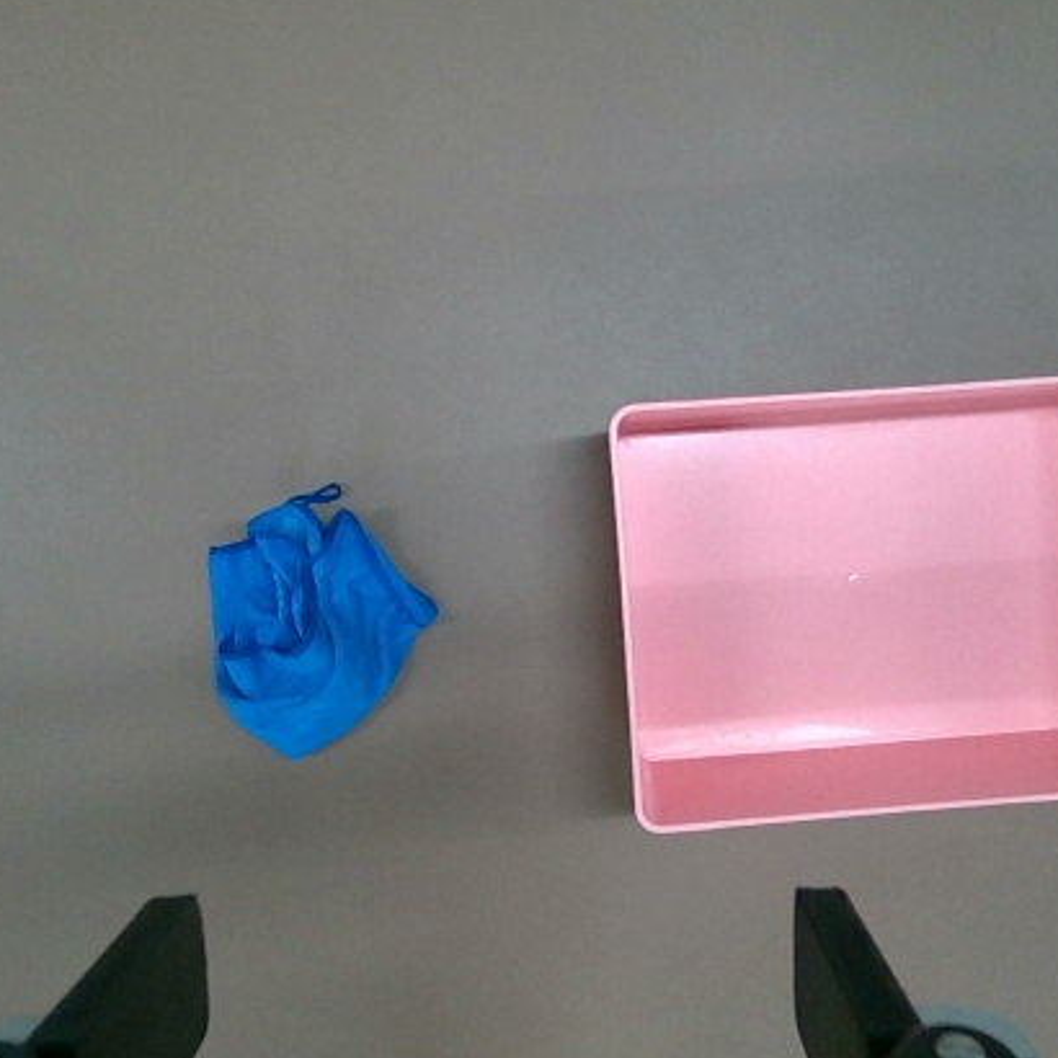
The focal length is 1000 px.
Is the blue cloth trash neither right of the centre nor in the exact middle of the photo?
yes

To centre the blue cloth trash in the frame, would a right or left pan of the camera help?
left

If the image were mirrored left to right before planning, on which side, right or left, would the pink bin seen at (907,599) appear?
left

